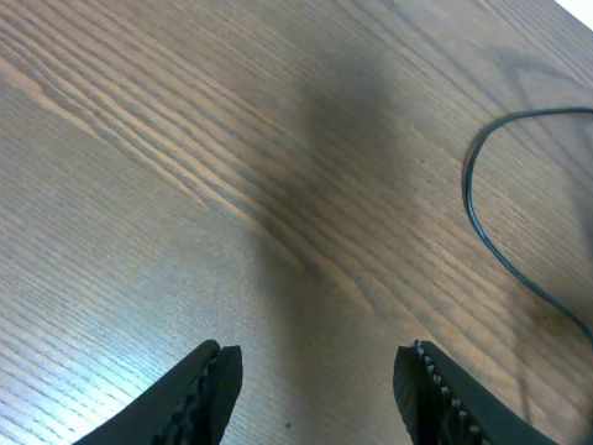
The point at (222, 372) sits 8 cm from the camera.
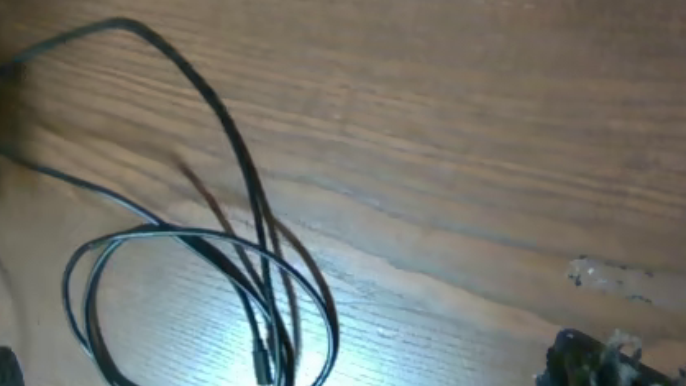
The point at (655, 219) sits 27 cm from the camera.
